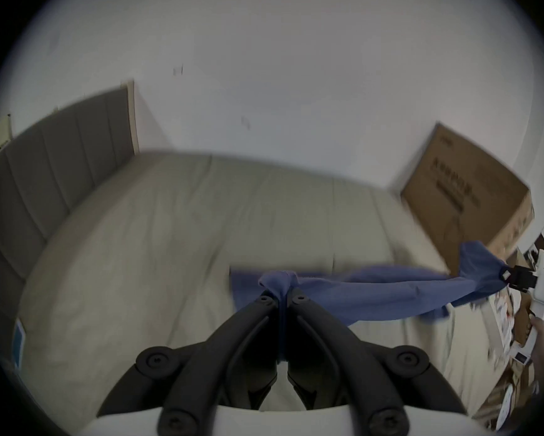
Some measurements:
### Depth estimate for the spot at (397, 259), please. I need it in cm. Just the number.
45.5

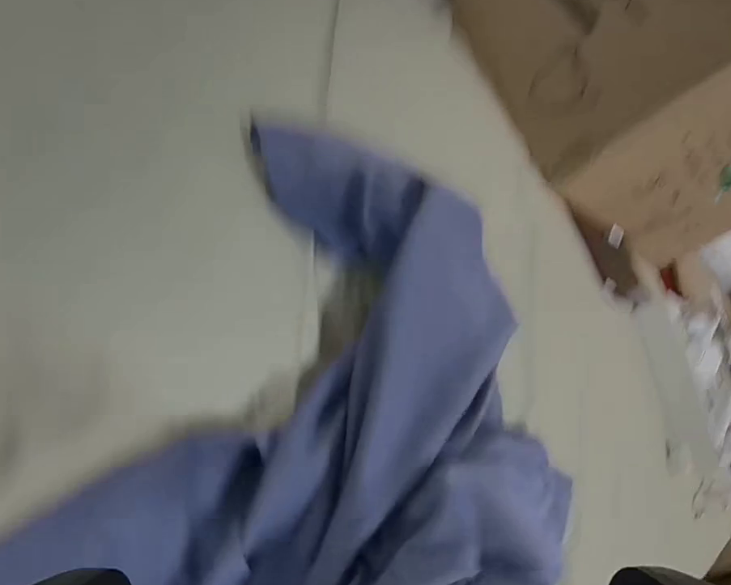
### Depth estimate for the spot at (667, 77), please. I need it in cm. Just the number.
51.2

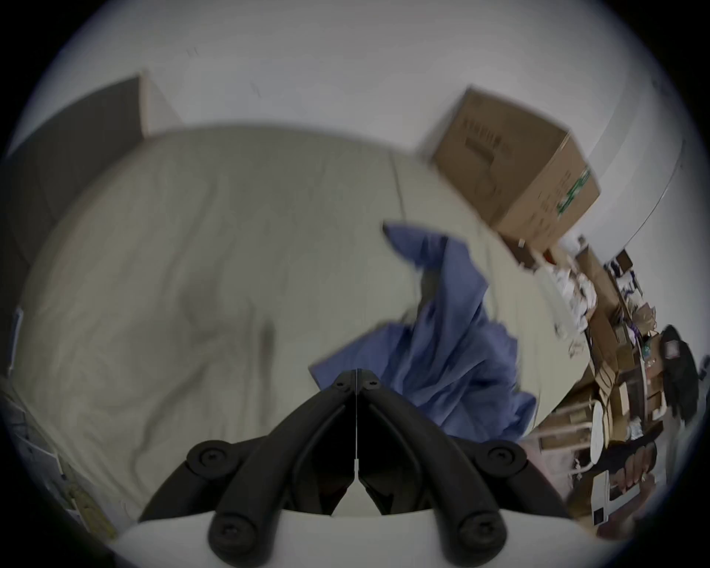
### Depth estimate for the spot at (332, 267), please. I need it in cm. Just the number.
32.5

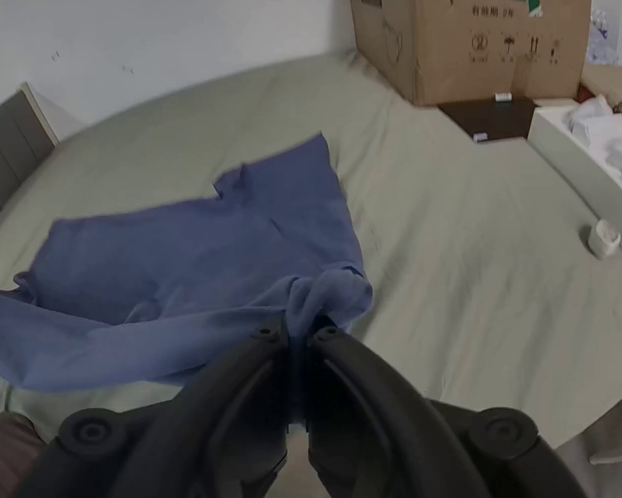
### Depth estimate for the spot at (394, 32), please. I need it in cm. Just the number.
49.3

